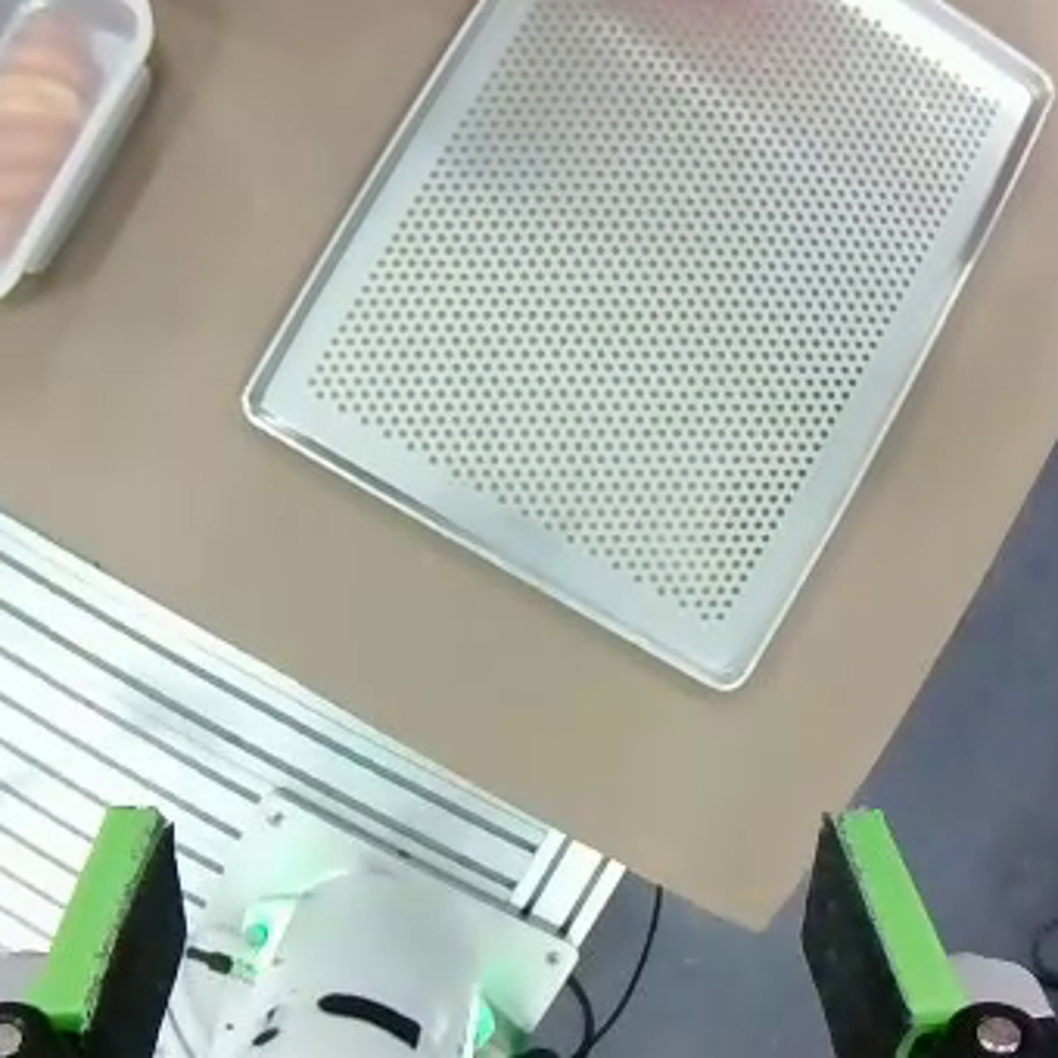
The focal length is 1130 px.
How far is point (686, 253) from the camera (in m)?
0.588
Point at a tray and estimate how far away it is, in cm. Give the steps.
Pixel: (651, 250)
Edge pixels: (411, 103), (910, 391)
Span in the image = sqrt((910 - 411)^2 + (391 - 103)^2) = 576 px
True span ≈ 31.2 cm
Distance from the camera = focal length * true span / span in the image = 1130 * 31.2 / 576 = 61.2 cm
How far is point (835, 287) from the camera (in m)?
0.589
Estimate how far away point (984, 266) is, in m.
0.588
